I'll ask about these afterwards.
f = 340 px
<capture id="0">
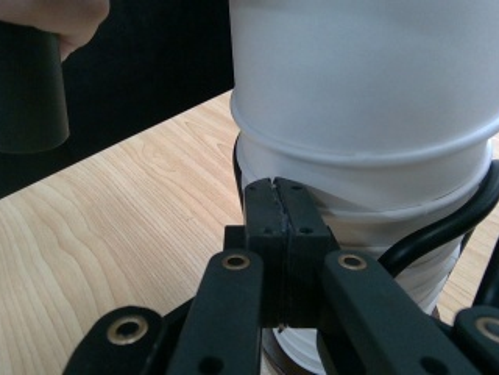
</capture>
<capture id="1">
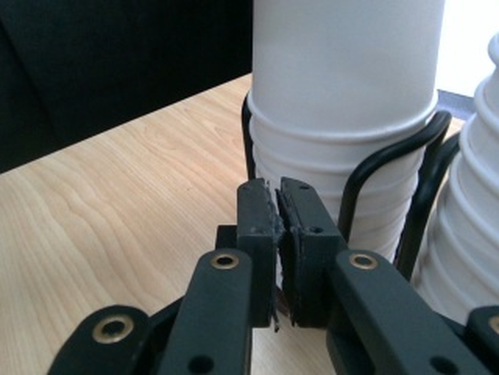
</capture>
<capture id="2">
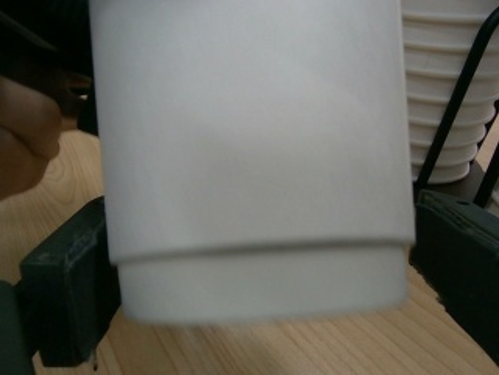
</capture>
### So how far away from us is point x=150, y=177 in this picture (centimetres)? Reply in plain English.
Roughly 6.9 centimetres from the viewpoint.

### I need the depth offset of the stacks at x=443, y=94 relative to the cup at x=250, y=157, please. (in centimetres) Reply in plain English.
Around 14.6 centimetres deeper.

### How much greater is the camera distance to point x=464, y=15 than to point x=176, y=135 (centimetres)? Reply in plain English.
Point x=464, y=15 is 12.1 centimetres farther back.

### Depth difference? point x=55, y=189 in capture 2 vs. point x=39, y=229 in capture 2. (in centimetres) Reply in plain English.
It's 3.5 centimetres farther away.

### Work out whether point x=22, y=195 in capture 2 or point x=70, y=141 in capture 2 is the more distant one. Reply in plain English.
The more distant is point x=70, y=141 in capture 2.

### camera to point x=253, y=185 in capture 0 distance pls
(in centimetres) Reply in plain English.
Close to 9.4 centimetres.

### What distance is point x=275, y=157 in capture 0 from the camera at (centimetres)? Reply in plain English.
Close to 9.1 centimetres.

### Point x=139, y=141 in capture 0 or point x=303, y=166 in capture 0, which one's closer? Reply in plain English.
Looks like point x=303, y=166 in capture 0.

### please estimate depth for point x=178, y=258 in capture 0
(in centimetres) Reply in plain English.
Roughly 26.2 centimetres from the viewpoint.

